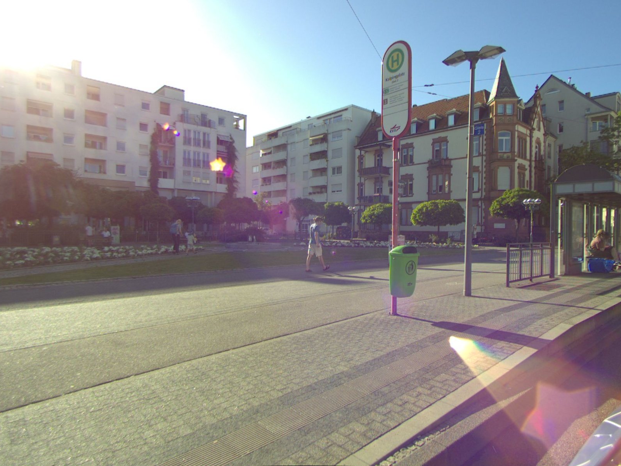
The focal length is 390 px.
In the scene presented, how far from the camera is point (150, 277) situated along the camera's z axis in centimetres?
1079

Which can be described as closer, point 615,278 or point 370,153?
point 615,278

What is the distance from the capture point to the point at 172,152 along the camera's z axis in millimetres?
52533

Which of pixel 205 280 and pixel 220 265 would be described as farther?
pixel 220 265

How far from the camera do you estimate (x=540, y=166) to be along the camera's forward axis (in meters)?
47.4

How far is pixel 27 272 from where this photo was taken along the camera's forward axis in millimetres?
11317

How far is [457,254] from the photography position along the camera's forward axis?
71.1ft

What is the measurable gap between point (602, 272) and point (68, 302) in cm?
1354

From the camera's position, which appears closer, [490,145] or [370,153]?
[490,145]

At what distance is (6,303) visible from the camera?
7.46 m

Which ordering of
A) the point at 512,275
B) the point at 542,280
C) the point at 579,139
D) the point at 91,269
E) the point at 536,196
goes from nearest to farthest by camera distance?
1. the point at 542,280
2. the point at 512,275
3. the point at 91,269
4. the point at 536,196
5. the point at 579,139

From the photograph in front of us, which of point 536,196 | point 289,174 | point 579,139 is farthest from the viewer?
point 289,174

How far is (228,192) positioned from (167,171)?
9.07 metres

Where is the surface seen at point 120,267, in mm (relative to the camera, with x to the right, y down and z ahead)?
(-6387, 1115, 12899)

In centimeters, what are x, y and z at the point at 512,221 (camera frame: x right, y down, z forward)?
(2276, -119, 4354)

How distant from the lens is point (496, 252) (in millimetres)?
23904

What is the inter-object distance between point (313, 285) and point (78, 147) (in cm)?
4633

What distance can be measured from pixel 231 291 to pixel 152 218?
86.2 feet

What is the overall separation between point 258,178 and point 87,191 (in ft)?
174

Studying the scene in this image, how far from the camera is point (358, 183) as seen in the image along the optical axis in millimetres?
58603

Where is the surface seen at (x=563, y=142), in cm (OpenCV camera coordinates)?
(3481, -1193, 5320)

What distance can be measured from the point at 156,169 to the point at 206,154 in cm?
753

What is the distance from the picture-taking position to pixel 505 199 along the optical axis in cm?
3402
